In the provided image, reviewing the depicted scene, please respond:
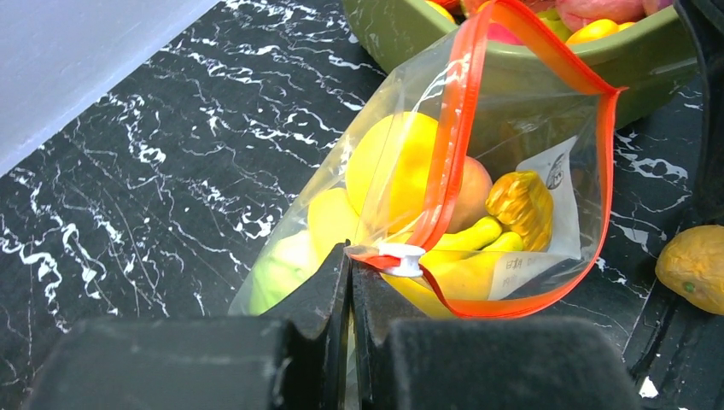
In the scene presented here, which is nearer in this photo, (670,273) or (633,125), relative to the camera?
(670,273)

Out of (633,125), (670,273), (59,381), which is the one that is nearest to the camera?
(59,381)

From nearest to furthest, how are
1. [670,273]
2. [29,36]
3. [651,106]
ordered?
1. [670,273]
2. [651,106]
3. [29,36]

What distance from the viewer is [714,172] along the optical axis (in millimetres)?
198

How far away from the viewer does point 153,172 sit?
451mm

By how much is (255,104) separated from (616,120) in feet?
1.301

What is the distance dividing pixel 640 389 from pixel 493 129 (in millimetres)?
225

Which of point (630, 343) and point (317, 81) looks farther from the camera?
point (317, 81)

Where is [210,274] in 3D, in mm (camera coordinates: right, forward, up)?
(-144, 366, -66)

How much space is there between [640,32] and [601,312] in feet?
0.663

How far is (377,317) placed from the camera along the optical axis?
0.079 metres

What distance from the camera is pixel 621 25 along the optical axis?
0.956ft

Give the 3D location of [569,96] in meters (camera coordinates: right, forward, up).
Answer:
(0.108, 0.184, 0.057)

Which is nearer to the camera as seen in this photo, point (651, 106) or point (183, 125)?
point (651, 106)

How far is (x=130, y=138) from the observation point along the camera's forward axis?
489 millimetres

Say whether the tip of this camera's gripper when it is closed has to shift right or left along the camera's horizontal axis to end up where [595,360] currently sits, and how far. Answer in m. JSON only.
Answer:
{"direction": "right", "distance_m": 0.023}

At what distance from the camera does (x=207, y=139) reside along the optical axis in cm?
46.2

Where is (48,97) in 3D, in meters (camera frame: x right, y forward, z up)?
(-0.441, 0.523, 0.159)

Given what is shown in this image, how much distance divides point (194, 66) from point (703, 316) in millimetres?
641

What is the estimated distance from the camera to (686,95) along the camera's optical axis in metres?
0.370

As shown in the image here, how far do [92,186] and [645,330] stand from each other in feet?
1.938

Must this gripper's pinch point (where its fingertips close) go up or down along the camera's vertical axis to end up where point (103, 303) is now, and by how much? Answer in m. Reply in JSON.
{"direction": "down", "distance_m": 0.078}

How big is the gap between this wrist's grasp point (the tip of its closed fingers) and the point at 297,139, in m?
0.309

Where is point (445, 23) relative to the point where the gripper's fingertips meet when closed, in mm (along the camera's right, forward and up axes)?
(59, 83, 136)

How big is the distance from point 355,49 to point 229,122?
0.194 meters

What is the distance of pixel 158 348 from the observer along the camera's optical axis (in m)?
0.033

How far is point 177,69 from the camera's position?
54.9cm
